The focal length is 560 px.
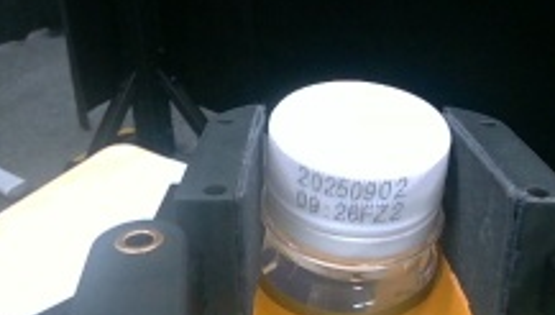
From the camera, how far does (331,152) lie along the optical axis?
0.305ft

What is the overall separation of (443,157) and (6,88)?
224.6 cm

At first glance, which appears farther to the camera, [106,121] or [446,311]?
[106,121]

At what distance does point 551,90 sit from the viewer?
2.836 feet

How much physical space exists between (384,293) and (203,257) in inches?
1.43

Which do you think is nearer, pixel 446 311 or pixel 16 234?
pixel 446 311

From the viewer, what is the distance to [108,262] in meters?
0.071

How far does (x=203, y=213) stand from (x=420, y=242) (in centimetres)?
4.1

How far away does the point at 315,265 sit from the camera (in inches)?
3.85

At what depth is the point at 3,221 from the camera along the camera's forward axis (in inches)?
19.76

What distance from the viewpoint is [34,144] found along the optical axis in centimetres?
177.1

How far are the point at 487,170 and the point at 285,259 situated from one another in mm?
40

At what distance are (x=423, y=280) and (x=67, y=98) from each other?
2082 mm

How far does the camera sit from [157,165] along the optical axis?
0.546m

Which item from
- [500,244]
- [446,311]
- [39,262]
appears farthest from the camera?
[39,262]

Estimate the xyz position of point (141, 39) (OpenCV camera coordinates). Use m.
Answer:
(-0.337, -0.294, 1.426)

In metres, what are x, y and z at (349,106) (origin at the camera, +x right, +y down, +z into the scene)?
(0.014, -0.010, 0.107)

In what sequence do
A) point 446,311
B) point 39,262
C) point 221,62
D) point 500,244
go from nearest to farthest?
point 500,244 < point 446,311 < point 39,262 < point 221,62

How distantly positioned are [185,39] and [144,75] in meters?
0.147

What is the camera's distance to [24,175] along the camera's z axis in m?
1.642

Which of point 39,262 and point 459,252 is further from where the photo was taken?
point 39,262

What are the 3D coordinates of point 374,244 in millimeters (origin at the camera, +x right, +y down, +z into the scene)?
(17, 15, 93)

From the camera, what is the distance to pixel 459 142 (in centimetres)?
9.8
